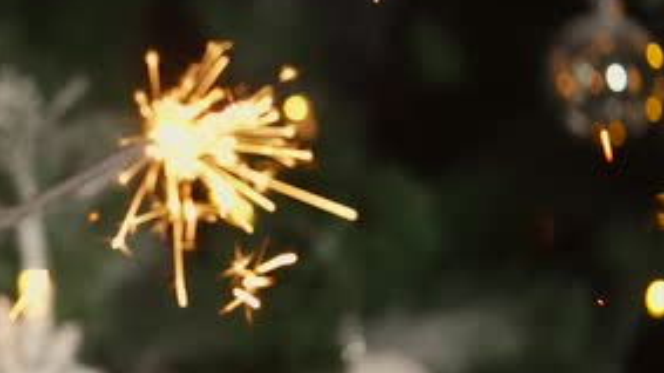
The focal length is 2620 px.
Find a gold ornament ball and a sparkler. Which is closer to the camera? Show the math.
Gold ornament ball: pixel (608, 76), depth ≈ 108.3 cm
Sparkler: pixel (181, 174), depth ≈ 80.5 cm
Depths: 80.5 < 108.3
Closer to the camera: sparkler
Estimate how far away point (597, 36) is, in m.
1.099
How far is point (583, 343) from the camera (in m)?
1.218
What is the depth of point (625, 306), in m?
1.245
